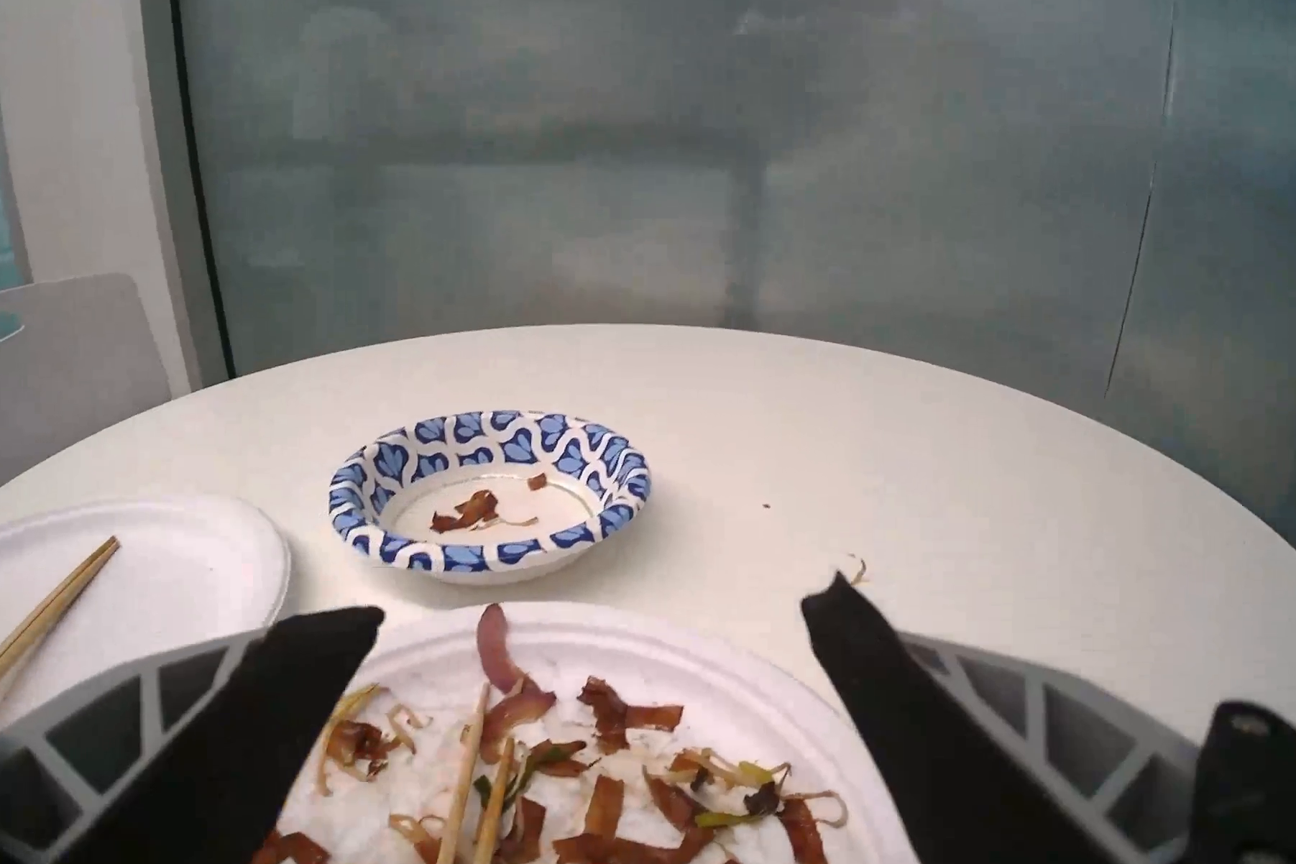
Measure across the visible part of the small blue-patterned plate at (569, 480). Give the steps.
Real size: about 17.3 cm
Edges: (329, 513), (650, 479)
Size in the image = sqrt((650 - 329)^2 + (513 - 479)^2) = 323 px
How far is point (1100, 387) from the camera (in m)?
0.76
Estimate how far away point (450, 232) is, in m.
1.00
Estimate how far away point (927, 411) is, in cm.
58.0
